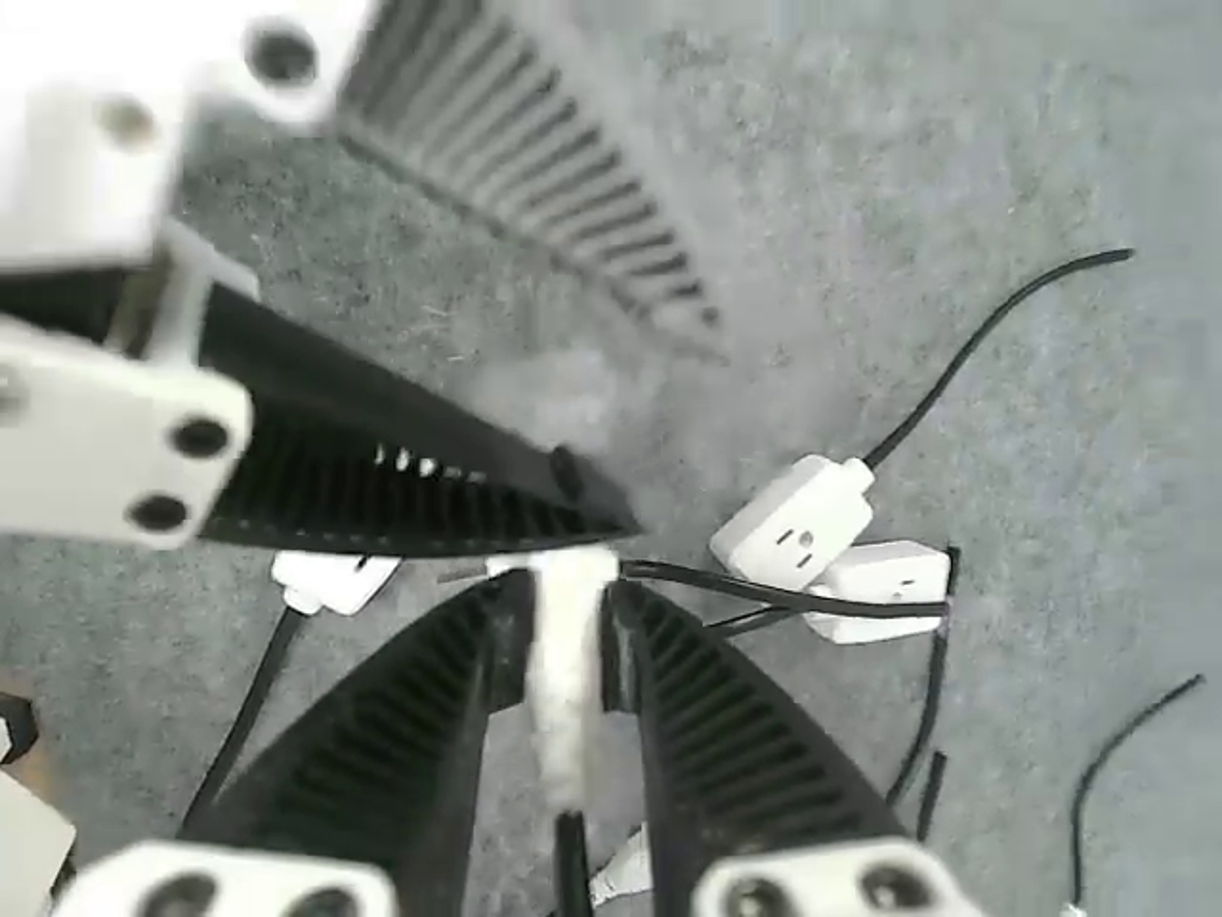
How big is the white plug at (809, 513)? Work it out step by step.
Real span ≈ 5.7 cm
Endpoints: (743, 576), (862, 463)
Apparent span = √((862 - 743)² + (576 - 463)²) = 164 px
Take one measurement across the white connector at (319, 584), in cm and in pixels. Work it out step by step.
Real span ≈ 2.9 cm
Endpoints: (277, 582), (380, 587)
Apparent span = √((380 - 277)² + (587 - 582)²) = 103 px
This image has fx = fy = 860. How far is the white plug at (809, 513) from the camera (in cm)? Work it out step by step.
Distance = focal length · real span / apparent span = 860 · 5.7 / 164 = 29.9 cm
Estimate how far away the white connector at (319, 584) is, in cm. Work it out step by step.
Distance = focal length · real span / apparent span = 860 · 2.9 / 103 = 24.2 cm
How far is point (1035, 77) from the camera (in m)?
0.298
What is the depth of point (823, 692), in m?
0.328
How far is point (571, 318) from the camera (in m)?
0.267
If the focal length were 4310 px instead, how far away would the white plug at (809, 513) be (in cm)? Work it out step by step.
Distance = focal length · real span / apparent span = 4310 · 5.7 / 164 = 149.8 cm
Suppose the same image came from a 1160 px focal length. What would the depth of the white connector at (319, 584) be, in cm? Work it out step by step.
Distance = focal length · real span / apparent span = 1160 · 2.9 / 103 = 32.7 cm
